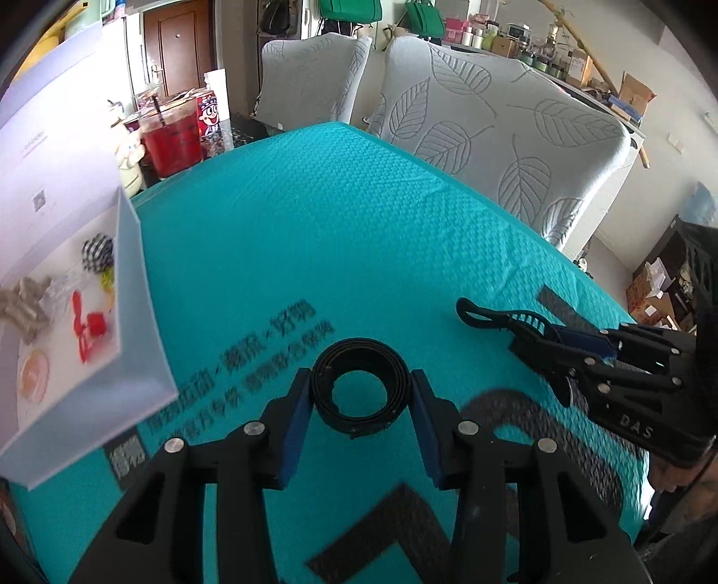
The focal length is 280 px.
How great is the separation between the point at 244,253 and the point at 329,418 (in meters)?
0.15

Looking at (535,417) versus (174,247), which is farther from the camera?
(174,247)

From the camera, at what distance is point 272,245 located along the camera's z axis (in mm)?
211

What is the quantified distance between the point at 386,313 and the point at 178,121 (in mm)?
340

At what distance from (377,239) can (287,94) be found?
2.344ft

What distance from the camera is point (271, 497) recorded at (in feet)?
0.36

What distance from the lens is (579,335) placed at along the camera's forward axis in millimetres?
143

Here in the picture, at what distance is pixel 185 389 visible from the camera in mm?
138

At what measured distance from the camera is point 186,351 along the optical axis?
152mm

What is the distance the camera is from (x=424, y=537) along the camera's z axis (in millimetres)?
100

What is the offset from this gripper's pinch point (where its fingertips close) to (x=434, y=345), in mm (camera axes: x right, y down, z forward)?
(49, -9, 38)

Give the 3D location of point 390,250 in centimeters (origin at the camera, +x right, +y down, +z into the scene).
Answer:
(2.6, -4.2, 21.6)

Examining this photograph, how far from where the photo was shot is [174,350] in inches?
5.97

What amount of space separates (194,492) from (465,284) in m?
0.21

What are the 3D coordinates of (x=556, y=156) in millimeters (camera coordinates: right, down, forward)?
(295, -219, 286)

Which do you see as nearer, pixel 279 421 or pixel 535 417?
pixel 279 421

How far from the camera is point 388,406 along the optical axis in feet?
0.34

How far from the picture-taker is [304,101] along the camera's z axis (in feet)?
1.92

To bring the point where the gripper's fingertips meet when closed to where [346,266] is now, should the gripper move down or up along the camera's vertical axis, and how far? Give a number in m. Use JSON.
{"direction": "up", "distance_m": 0.063}

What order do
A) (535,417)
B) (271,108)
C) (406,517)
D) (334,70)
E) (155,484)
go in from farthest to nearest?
(271,108) > (334,70) > (535,417) > (406,517) > (155,484)

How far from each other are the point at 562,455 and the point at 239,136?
0.55 m

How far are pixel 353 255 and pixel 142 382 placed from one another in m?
0.17

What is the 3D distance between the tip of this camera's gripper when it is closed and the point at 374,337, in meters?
0.04

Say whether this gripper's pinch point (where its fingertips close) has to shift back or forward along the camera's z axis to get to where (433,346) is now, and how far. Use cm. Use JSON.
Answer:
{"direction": "forward", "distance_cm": 3.8}

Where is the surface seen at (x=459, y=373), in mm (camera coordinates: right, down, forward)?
(63, 43, 158)

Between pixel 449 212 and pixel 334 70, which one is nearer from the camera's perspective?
pixel 449 212

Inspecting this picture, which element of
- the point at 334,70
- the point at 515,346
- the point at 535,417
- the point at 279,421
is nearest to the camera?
the point at 279,421
